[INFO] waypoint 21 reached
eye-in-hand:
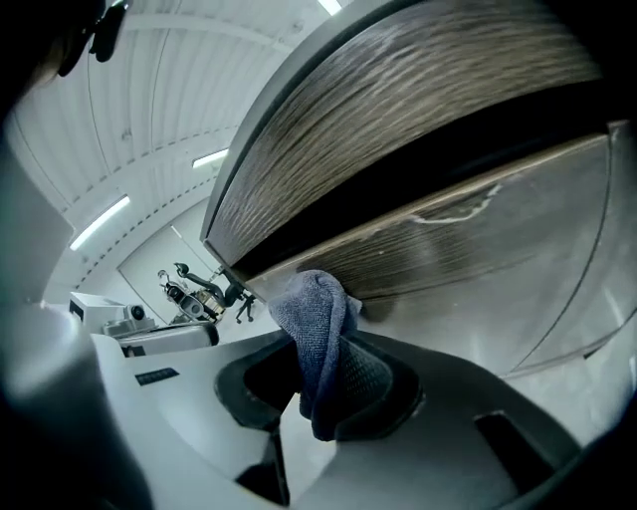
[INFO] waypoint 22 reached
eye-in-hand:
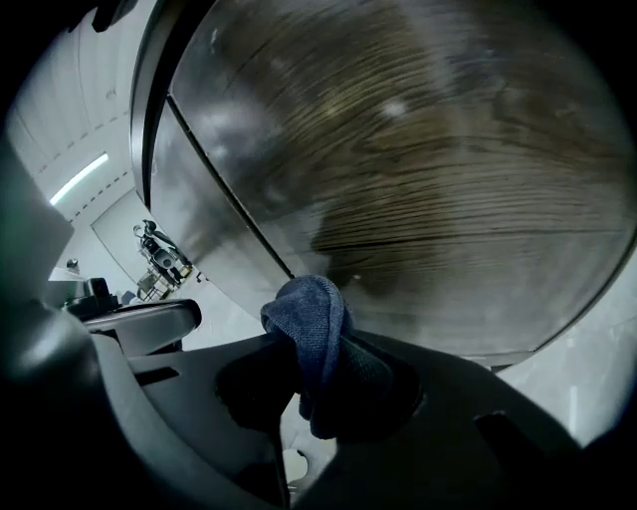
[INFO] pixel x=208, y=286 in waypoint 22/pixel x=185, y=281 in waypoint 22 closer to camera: pixel x=208, y=286 in waypoint 22
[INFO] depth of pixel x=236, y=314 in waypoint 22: 89.2 cm
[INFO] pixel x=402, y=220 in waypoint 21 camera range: 7.5 cm
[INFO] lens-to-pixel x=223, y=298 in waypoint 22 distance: 114.0 cm
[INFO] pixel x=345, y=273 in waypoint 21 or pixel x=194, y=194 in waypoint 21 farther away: pixel x=194, y=194 in waypoint 21
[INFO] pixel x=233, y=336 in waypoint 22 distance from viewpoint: 74.5 cm
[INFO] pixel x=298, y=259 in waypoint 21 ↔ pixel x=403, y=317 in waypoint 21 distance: 11.1 cm
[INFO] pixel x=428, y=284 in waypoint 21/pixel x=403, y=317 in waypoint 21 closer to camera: pixel x=428, y=284 in waypoint 21
